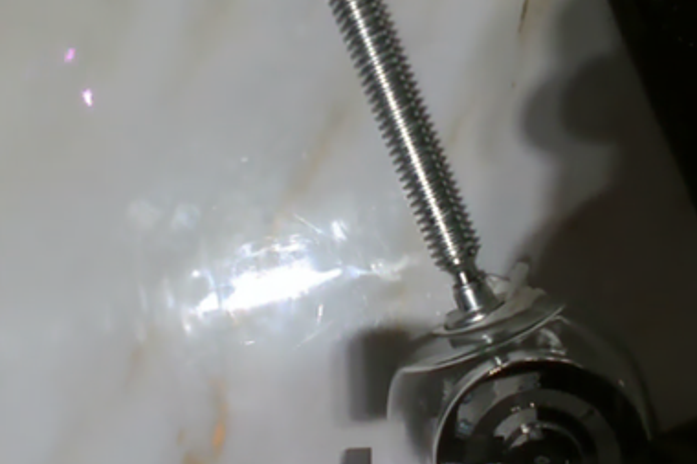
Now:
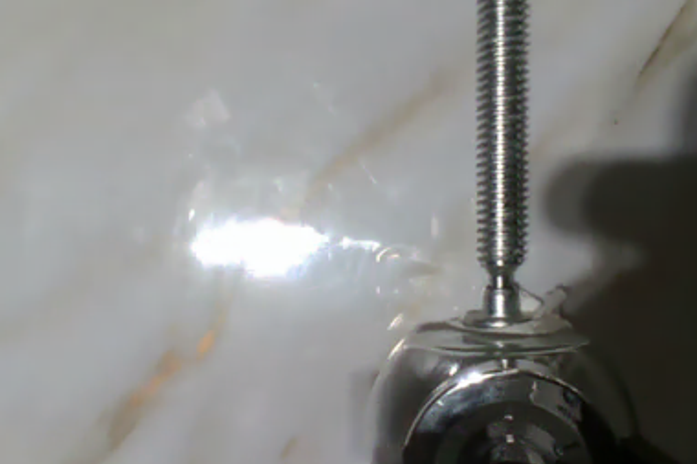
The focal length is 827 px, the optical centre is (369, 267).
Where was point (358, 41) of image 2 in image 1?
[248, 102]
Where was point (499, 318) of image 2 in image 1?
[476, 311]
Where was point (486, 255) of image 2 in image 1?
[442, 259]
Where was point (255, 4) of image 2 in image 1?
[141, 106]
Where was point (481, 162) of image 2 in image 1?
[405, 170]
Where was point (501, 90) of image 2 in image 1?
[394, 104]
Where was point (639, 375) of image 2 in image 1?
[628, 306]
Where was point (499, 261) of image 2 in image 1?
[455, 260]
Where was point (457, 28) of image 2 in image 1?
[334, 55]
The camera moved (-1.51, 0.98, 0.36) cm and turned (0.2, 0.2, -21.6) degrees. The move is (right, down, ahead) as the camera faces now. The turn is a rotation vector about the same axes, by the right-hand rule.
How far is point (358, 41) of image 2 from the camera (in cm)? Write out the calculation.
In image 1: (248, 102)
Lens distortion: small
With the camera's turn undone = (248, 102) rotated by (-0.2, -0.2, 21.6) degrees = (314, 71)
Shift in x = 314 - 358 = -44 px
Pixels from centre = 314 - 369 = -55 px
Depth = (focal length * move right - pixels from centre * move ahead) / shift = (827 * (-1.51) - (-55) * 0.36) / (-44) = (-1248.77 - (-19.8)) / (-44) = -1228.97 / (-44) = 27.9 cm
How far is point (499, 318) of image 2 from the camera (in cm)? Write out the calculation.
In image 1: (476, 311)
Lens distortion: small
With the camera's turn undone = (476, 311) rotated by (-0.2, -0.2, 21.6) degrees = (449, 350)
Shift in x = 449 - 499 = -50 px
Pixels from centre = 449 - 369 = 80 px
Depth = (focal length * move right - pixels from centre * move ahead) / shift = (827 * (-1.51) - 80 * 0.36) / (-50) = (-1248.77 - 28.8) / (-50) = -1277.57 / (-50) = 25.6 cm
